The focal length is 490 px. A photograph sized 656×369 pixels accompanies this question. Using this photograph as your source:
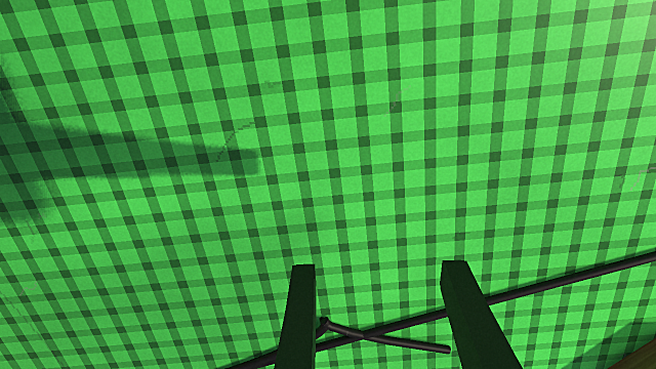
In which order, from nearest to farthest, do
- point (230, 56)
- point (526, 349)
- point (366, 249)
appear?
point (230, 56) → point (366, 249) → point (526, 349)

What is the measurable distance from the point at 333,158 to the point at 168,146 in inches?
1.96

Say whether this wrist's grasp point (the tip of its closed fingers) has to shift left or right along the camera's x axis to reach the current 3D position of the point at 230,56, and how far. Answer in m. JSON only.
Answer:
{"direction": "left", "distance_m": 0.038}

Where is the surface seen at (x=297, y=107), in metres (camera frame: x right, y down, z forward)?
(-0.009, -0.022, 0.140)

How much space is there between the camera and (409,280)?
0.175 metres

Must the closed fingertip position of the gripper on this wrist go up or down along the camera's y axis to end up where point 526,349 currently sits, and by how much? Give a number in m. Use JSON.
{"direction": "down", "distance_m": 0.045}

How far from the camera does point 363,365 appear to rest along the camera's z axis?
0.199 metres

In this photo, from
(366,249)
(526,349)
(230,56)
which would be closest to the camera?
(230,56)

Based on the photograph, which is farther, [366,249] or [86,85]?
[366,249]

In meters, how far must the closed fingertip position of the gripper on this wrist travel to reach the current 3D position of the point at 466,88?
0.061

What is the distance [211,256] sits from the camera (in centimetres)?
16.9

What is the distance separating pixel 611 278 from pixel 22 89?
20.1 centimetres

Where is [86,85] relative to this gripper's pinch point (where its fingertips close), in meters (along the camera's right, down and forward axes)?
(-0.079, -0.048, 0.026)

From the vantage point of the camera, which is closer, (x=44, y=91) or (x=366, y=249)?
(x=44, y=91)

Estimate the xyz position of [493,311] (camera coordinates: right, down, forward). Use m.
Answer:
(0.062, 0.048, 0.183)

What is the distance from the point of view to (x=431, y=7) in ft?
0.414

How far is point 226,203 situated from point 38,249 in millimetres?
68

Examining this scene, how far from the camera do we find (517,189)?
15.5cm

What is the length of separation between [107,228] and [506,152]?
13.1 centimetres

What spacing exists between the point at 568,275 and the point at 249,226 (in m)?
0.113

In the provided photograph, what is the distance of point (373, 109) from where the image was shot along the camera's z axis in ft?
0.462

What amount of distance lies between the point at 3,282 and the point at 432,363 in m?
0.164

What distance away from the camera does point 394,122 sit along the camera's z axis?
0.143m

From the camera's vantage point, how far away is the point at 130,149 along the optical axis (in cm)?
14.7

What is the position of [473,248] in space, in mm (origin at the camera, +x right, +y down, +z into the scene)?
(50, 22, 168)

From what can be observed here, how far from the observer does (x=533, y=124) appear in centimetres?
14.4
